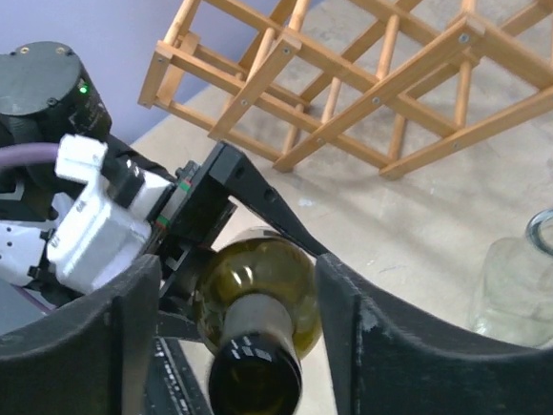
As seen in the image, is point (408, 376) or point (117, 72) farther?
point (117, 72)

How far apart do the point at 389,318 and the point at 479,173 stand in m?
0.49

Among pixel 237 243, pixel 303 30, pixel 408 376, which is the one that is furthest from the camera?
pixel 303 30

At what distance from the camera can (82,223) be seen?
174 mm

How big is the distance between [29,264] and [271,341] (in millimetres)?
443

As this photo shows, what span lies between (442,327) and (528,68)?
0.35m

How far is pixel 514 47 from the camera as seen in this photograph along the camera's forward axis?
342 mm

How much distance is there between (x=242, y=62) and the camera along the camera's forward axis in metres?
0.60

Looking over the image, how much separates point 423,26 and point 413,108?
4.26 inches

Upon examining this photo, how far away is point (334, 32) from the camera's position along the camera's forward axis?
0.72 m

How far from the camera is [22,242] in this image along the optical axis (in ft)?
1.51

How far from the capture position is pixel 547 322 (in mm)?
280

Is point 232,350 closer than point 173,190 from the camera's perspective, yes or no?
Yes

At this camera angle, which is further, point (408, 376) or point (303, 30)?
point (303, 30)

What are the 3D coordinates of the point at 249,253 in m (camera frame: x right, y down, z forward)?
(-0.015, 0.024, 0.217)

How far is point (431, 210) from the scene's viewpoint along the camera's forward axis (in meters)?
0.52

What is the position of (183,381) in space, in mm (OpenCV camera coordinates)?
(-118, 221, 511)

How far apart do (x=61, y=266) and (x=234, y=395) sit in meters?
0.10

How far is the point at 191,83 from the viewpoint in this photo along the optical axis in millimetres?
780

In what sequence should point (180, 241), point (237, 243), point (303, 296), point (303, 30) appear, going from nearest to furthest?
point (303, 296) → point (237, 243) → point (180, 241) → point (303, 30)

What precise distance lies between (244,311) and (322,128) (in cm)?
37.0

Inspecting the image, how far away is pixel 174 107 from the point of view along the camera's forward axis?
54.7 cm

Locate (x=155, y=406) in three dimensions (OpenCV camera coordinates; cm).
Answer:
(-15.2, 25.1, 50.1)
